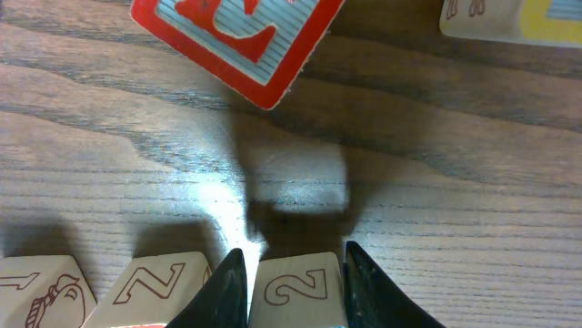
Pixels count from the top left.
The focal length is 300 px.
Query: Distance of the red block @ 237,33 from the gripper fingertips? Round it. Say it as you would aloud.
Result: seven centimetres
